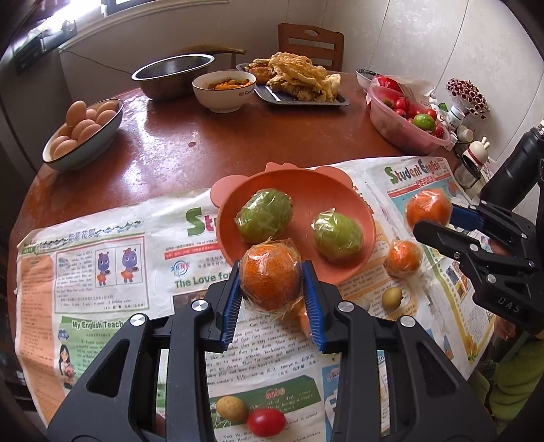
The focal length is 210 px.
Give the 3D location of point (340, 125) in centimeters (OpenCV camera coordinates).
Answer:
(13.0, -17.4, 35.7)

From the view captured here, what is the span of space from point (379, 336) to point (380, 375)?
0.141 meters

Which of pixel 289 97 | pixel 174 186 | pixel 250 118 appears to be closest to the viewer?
pixel 174 186

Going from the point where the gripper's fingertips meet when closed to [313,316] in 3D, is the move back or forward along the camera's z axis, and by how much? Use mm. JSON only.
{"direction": "back", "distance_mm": 46}

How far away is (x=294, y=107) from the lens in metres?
0.374

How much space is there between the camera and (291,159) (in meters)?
0.282

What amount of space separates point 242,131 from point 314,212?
17.8 cm

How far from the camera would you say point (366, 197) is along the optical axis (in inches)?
10.04

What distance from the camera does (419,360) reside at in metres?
0.044

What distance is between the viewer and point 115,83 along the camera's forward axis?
0.684 m

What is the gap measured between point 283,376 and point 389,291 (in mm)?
126

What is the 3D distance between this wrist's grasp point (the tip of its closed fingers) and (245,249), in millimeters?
64

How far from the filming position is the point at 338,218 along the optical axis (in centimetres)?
18.4

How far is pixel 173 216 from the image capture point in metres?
0.205

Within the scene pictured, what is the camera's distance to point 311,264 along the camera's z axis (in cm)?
11.4

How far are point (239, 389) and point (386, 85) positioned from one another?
61.7 cm

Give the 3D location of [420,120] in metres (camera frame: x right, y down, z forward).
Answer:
(0.287, -0.188, 0.299)

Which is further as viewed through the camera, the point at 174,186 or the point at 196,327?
the point at 174,186

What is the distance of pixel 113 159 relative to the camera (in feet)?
0.827

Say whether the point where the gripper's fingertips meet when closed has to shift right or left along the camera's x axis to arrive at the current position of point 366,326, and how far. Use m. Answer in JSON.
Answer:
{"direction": "right", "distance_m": 0.035}

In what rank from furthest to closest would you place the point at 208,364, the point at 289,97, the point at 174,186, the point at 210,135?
the point at 289,97 → the point at 210,135 → the point at 174,186 → the point at 208,364

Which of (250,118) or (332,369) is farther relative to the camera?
(250,118)

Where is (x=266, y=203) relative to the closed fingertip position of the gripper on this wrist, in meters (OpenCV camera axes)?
(-0.004, -0.047, 0.052)

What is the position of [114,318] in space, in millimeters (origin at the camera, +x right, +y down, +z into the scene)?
(-150, 95, 140)

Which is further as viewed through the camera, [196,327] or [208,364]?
[208,364]

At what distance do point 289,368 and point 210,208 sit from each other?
173 millimetres

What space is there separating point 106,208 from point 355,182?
1.085ft
